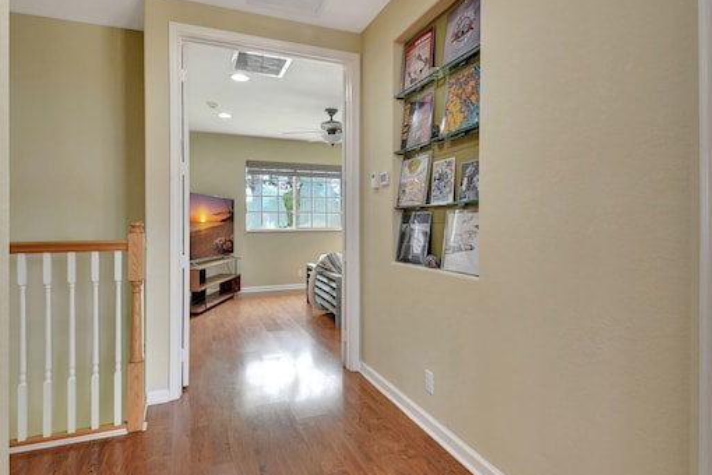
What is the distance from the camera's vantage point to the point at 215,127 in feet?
20.6

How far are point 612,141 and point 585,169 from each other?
0.11m

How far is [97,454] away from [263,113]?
4.45 meters

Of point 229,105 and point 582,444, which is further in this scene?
point 229,105

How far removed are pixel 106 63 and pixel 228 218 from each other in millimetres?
3638

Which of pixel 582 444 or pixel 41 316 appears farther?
pixel 41 316

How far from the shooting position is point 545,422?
1.46 meters

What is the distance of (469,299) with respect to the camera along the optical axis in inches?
73.8

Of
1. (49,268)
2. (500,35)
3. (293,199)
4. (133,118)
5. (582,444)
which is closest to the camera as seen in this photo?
(582,444)

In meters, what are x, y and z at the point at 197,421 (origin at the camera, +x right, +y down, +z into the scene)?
(-0.91, 1.05, 2.30)

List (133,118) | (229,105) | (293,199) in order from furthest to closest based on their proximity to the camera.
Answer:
(293,199)
(229,105)
(133,118)

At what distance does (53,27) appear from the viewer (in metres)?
2.92

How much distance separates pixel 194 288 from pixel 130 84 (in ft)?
8.99

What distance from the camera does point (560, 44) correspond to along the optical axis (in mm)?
1428

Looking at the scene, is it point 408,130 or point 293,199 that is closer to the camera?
point 408,130

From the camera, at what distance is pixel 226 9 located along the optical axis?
2734 millimetres

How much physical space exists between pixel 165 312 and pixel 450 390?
183 cm

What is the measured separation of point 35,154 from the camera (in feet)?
9.62

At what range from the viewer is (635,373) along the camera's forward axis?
3.81 feet

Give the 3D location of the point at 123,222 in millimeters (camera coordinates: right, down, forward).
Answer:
(-1782, -110, 3116)

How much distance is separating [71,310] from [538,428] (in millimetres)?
2214

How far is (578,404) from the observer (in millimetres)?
1335

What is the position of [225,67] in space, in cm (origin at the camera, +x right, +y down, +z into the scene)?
(-125, -163, 394)
